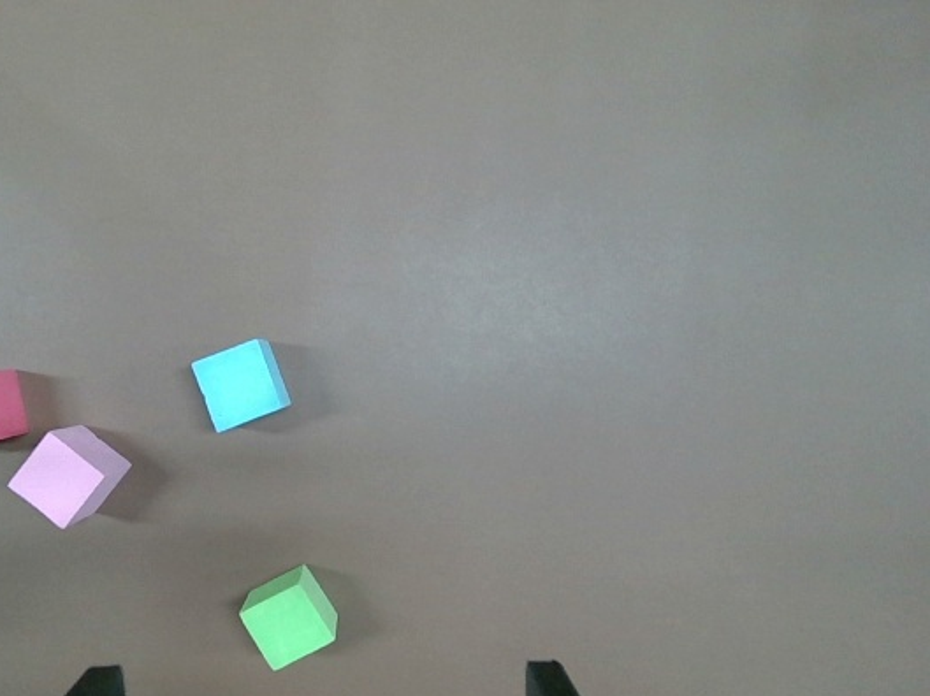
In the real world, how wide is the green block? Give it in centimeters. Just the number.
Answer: 7.4
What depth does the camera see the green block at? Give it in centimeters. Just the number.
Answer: 57.3
